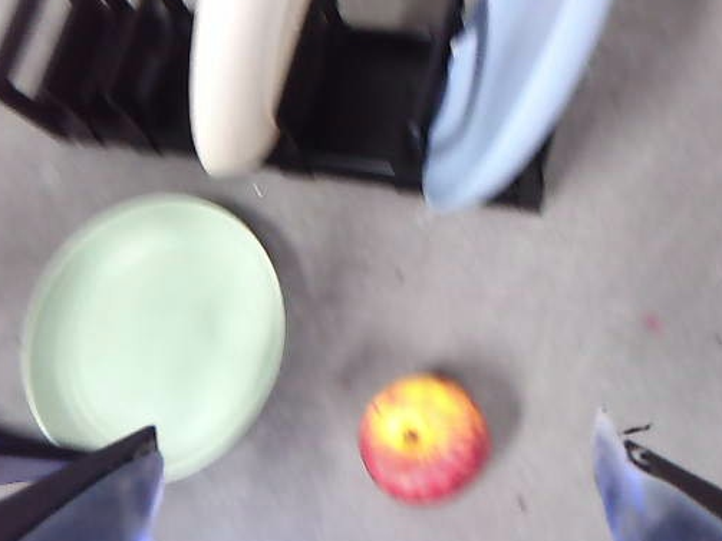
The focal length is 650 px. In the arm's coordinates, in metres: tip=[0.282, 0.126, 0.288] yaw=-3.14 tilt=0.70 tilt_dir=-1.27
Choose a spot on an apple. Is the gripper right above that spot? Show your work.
Apple: pixel (425, 439)
Going straight down, the gripper lands at: (488, 490)
Error right in the picture ≈ -0.027 m
Error up in the picture ≈ 0.023 m
Picture right, in the arm's axes = (cos(yaw), sin(yaw)) = (cos(-3.14), sin(-3.14)) = (-1.000, -0.002)
Picture up, in the arm's axes = (-sin(yaw), cos(yaw)) = (0.002, -1.000)
Move = error right × picture right + error up × picture up = -0.027 × (-1.000, -0.002) + 0.023 × (0.002, -1.000) = (0.027, -0.023) m
New position = tip + move = (0.282, 0.126) + (0.027, -0.023) = (0.309, 0.103) m
Distance to move = √(0.027² + (-0.023)²) = 0.035 m
Lined up (within 0.02 m)? 0.035 ≥ 0.02, so no
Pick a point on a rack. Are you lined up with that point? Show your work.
Rack: pixel (345, 106)
Going straight down, the gripper lands at: (488, 490)
Error right in the picture ≈ -0.090 m
Error up in the picture ≈ 0.263 m
Picture right, in the arm's axes = (cos(yaw), sin(yaw)) = (cos(-3.14), sin(-3.14)) = (-1.000, -0.002)
Picture up, in the arm's axes = (-sin(yaw), cos(yaw)) = (0.002, -1.000)
Move = error right × picture right + error up × picture up = -0.090 × (-1.000, -0.002) + 0.263 × (0.002, -1.000) = (0.091, -0.263) m
New position = tip + move = (0.282, 0.126) + (0.091, -0.263) = (0.373, -0.137) m
Distance to move = √(0.091² + (-0.263)²) = 0.278 m
Lined up (within 0.02 m)? 0.278 ≥ 0.02, so no
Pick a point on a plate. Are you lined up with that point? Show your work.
Plate: pixel (154, 329)
Going straight down, the gripper lands at: (488, 490)
Error right in the picture ≈ -0.236 m
Error up in the picture ≈ 0.112 m
Picture right, in the arm's axes = (cos(yaw), sin(yaw)) = (cos(-3.14), sin(-3.14)) = (-1.000, -0.002)
Picture up, in the arm's axes = (-sin(yaw), cos(yaw)) = (0.002, -1.000)
Move = error right × picture right + error up × picture up = -0.236 × (-1.000, -0.002) + 0.112 × (0.002, -1.000) = (0.236, -0.112) m
New position = tip + move = (0.282, 0.126) + (0.236, -0.112) = (0.518, 0.014) m
Distance to move = √(0.236² + (-0.112)²) = 0.261 m
Lined up (within 0.02 m)? 0.261 ≥ 0.02, so no
